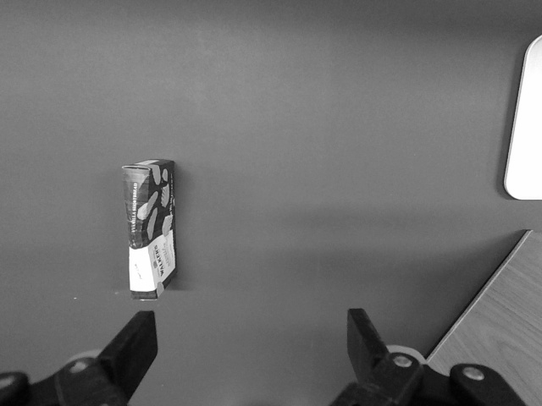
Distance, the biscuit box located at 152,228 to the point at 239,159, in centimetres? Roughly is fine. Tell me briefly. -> Estimated: 17 centimeters.
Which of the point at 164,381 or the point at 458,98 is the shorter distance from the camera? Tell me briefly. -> That's the point at 458,98.
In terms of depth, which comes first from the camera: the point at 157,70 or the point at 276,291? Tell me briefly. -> The point at 157,70, it seems.
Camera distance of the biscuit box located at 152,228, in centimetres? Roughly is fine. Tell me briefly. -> Approximately 48 centimeters.
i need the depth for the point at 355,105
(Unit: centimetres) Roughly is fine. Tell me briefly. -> I'd estimate 51 centimeters.
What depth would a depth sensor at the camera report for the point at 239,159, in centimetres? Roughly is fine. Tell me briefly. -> Roughly 53 centimeters.
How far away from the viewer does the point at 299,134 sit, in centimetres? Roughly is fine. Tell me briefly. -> The depth is 52 centimeters.
